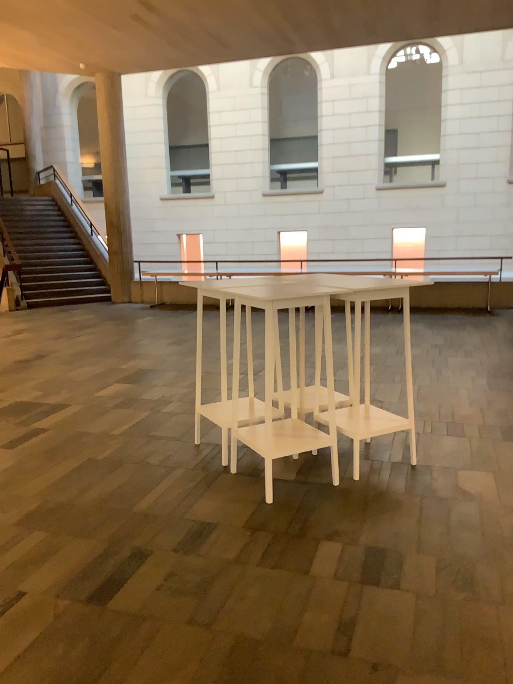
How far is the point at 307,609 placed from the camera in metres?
2.28

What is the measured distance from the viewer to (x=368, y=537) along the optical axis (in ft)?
9.23

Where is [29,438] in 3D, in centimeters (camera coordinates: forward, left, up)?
(422, 168, -77)

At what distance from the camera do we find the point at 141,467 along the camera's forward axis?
3.69 m

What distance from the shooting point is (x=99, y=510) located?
3.13 metres

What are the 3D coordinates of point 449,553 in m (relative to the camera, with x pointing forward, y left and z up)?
(2.64, -0.90, -1.02)

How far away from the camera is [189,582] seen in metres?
2.47

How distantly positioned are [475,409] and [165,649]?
3.30 meters

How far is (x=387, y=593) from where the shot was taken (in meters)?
2.37

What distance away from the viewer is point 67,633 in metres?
2.16

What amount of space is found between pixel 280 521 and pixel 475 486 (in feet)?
3.90

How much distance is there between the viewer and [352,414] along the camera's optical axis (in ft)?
12.0

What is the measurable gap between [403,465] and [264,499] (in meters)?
1.01

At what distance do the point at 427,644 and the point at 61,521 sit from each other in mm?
1918

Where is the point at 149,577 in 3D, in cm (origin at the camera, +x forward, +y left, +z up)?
(251, 47, -107)

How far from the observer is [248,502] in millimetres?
3230

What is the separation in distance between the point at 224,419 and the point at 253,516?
0.73 meters
